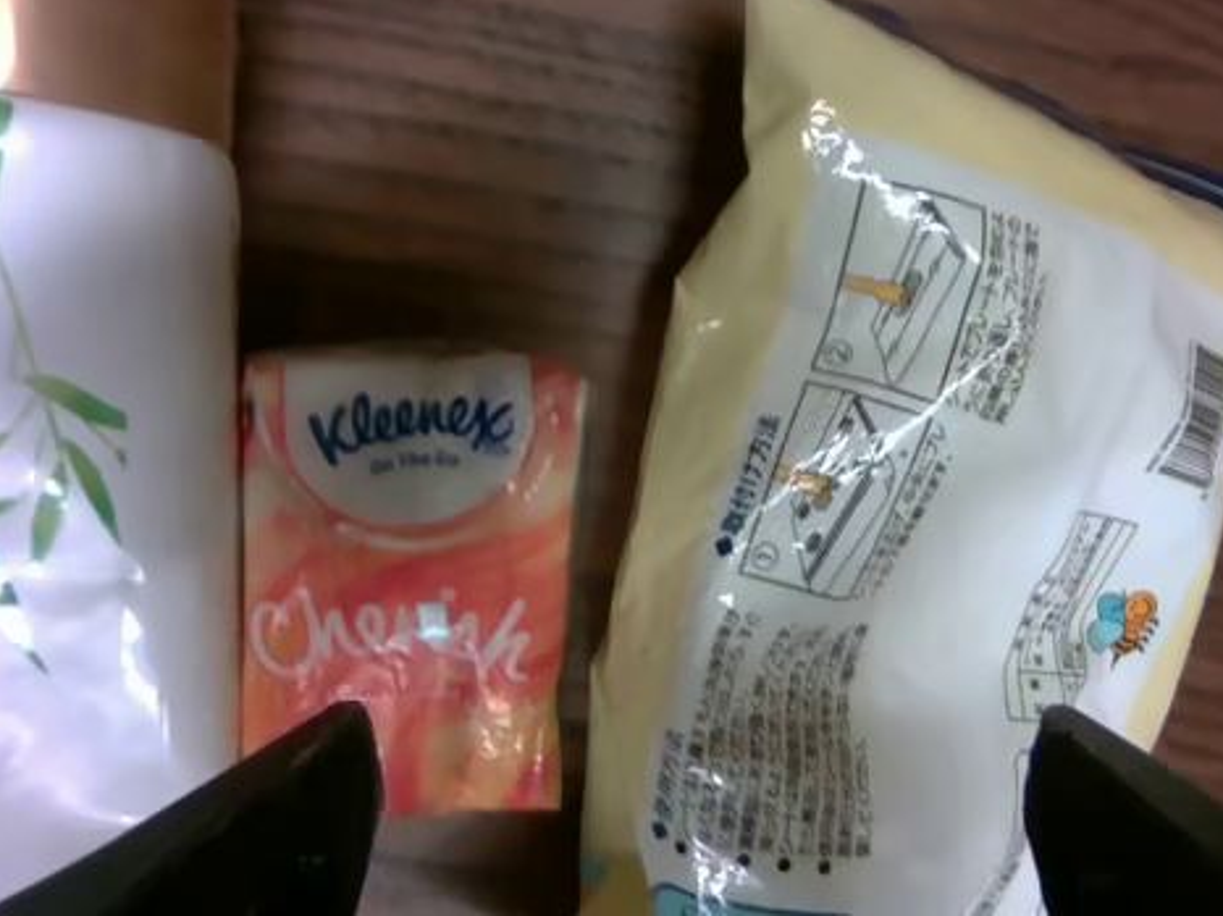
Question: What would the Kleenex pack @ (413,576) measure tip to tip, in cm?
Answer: 7.4 centimetres.

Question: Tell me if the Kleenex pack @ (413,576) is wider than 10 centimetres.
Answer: No.

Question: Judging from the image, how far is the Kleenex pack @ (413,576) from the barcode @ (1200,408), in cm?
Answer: 13.8 centimetres.

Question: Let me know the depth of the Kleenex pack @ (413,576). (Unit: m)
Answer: 0.128 metres.

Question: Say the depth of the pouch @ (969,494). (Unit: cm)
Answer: 13.3 centimetres.

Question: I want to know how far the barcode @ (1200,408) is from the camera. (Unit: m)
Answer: 0.152 metres.

